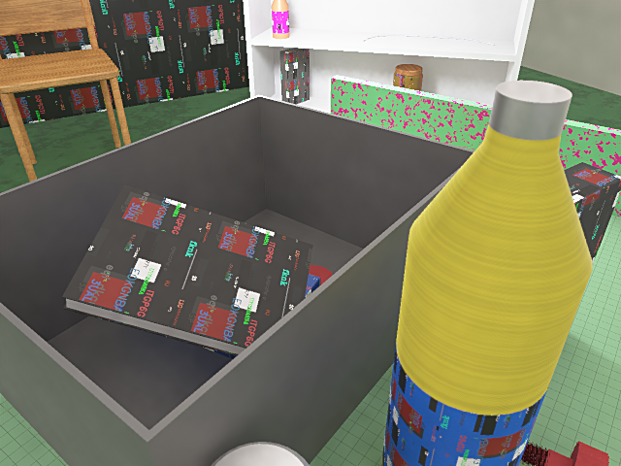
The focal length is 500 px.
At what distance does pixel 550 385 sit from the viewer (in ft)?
1.53

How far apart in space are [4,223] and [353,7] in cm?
131.9

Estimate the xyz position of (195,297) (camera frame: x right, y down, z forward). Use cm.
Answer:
(-9.1, 5.1, 39.8)

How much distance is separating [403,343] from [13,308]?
38.5 centimetres

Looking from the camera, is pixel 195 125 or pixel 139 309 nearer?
pixel 139 309

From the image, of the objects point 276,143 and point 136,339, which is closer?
point 136,339

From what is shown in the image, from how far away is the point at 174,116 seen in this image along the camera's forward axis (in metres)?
2.79

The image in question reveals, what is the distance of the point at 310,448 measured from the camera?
0.39 m

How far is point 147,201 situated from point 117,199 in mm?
25

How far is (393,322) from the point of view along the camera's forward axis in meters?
0.45

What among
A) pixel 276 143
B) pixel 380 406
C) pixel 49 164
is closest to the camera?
pixel 380 406

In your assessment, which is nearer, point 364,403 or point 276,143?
point 364,403

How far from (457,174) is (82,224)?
0.40 metres

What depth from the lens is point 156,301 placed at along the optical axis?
0.39m

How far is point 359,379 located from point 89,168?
0.32 metres

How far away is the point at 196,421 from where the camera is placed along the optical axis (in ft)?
0.85

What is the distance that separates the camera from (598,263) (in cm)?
62.4

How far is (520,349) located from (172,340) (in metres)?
0.38

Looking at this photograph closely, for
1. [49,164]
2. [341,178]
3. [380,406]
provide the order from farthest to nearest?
[49,164]
[341,178]
[380,406]

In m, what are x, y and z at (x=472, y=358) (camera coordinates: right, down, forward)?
(0.078, 0.061, 0.243)

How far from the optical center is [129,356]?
1.635 ft

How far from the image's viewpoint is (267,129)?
66.2 centimetres

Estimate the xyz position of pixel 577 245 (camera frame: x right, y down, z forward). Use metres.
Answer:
(0.120, 0.005, 0.226)
